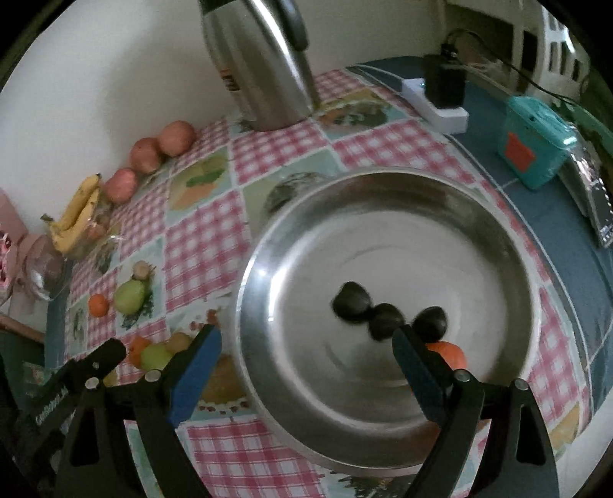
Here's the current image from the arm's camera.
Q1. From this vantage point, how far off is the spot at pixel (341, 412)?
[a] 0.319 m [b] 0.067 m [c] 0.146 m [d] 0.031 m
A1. c

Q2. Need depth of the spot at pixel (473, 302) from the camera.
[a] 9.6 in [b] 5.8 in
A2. b

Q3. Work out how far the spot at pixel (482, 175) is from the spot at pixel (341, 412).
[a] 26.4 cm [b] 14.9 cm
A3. a

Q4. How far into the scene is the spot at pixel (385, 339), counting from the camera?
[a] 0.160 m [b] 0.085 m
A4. a

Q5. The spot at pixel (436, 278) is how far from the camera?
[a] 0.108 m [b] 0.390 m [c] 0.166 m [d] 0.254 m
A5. c

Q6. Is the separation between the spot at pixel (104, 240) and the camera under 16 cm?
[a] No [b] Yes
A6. a

